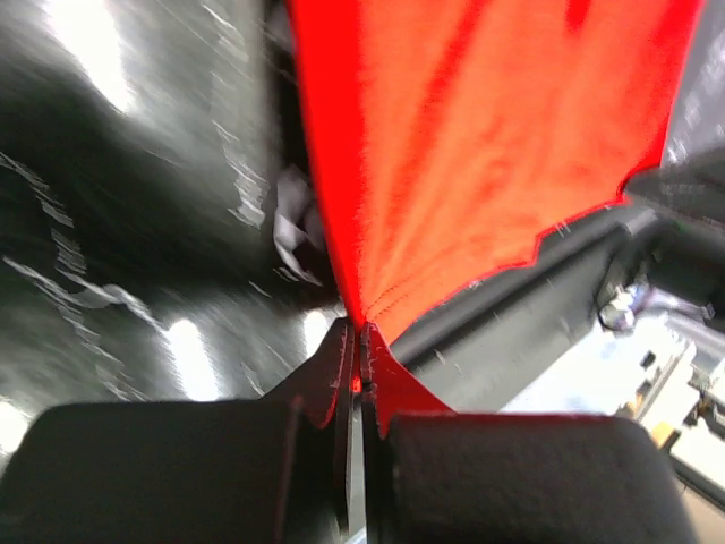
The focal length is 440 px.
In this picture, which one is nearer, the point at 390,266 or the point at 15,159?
the point at 15,159

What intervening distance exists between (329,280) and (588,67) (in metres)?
0.152

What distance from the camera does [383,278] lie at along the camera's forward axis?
0.161 meters

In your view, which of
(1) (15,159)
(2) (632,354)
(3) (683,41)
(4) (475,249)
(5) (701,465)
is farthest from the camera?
(5) (701,465)

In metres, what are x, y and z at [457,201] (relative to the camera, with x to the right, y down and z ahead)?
(0.037, -0.030, 0.177)

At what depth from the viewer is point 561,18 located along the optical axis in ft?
0.552

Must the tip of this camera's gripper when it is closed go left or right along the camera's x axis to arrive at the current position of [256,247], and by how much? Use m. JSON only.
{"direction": "left", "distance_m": 0.030}

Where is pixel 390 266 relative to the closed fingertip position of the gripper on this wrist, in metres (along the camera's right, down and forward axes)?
(0.011, -0.023, 0.013)

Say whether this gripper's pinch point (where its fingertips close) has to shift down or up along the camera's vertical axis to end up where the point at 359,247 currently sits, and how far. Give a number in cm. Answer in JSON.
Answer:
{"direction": "up", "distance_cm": 2.9}

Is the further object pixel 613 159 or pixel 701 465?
pixel 701 465

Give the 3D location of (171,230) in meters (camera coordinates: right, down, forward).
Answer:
(-0.048, -0.011, 0.111)

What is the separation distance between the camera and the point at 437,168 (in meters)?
0.160

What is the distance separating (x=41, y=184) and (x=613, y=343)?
0.577 m

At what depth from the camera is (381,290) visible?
163mm

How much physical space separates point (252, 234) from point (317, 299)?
40 millimetres

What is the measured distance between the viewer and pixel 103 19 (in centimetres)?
8.3

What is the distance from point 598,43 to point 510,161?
0.220ft

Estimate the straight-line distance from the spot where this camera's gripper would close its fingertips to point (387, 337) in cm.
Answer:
3.4

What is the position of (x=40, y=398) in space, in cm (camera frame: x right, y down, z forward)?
(-8.1, 3.0, 10.9)

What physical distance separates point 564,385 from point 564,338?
10.7 centimetres

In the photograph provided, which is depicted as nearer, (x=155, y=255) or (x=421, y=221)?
(x=155, y=255)

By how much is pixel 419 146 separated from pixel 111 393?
0.395ft

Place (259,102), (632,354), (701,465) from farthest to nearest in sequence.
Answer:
(701,465) → (632,354) → (259,102)

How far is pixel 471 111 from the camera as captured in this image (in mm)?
160

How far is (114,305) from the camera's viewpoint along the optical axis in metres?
0.110

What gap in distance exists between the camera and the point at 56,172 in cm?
8.9

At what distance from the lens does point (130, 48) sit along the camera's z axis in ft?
0.287
